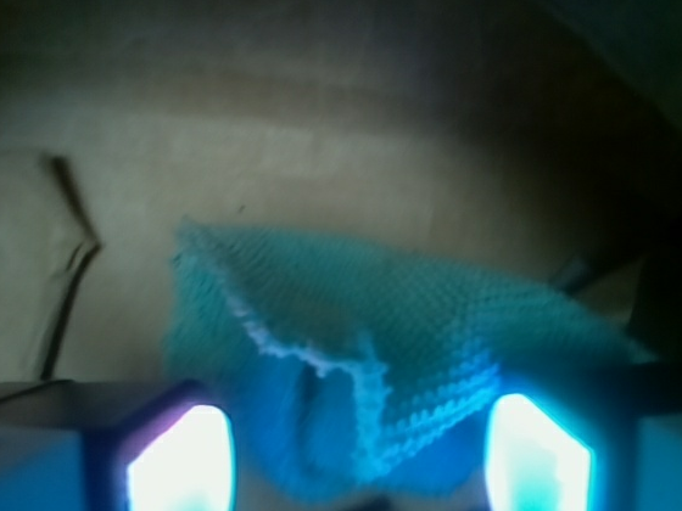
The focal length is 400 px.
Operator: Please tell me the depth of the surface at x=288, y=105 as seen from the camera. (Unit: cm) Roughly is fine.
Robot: 9 cm
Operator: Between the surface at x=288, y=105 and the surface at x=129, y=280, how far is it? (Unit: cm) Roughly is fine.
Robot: 5 cm
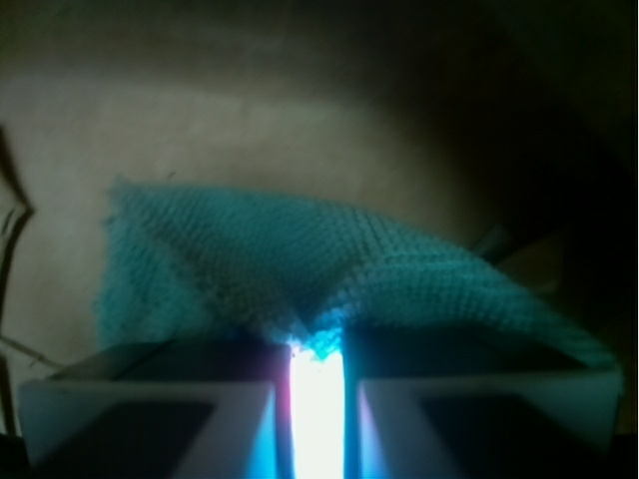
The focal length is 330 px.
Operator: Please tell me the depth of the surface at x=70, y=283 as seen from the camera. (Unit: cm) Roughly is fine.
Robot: 8 cm
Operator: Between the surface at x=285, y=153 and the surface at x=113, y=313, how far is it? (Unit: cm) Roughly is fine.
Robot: 6 cm
